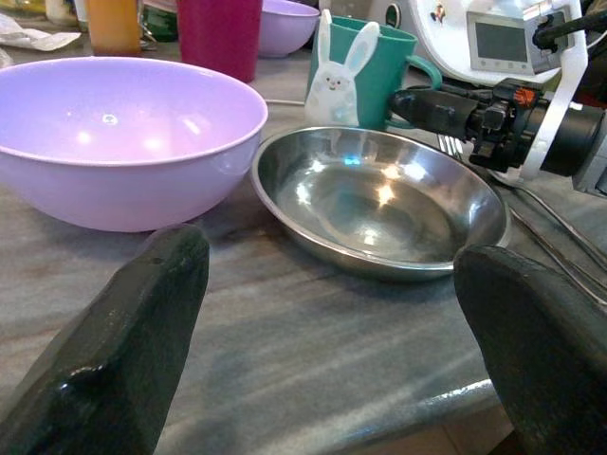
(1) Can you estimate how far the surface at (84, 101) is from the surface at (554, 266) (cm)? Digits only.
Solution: 30.8
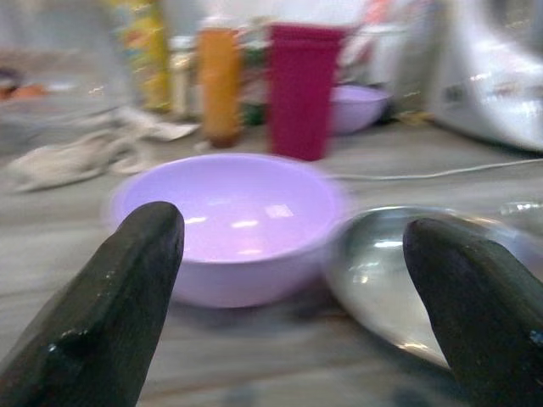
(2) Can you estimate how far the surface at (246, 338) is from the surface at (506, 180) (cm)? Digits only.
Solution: 38.8
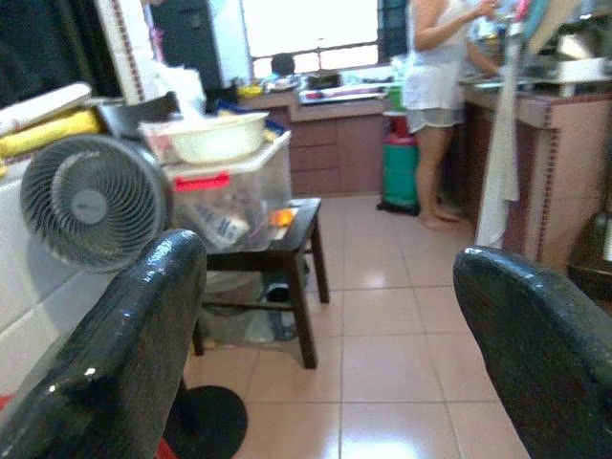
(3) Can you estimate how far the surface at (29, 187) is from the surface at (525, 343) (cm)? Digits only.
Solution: 77.2
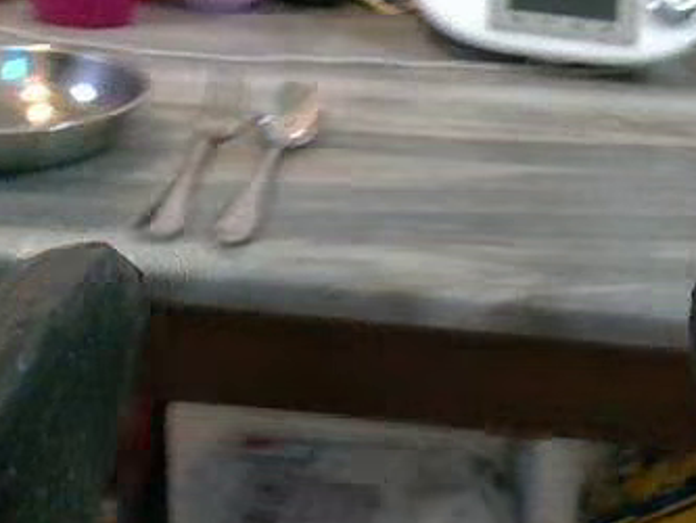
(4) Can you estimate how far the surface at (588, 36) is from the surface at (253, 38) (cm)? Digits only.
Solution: 27.3
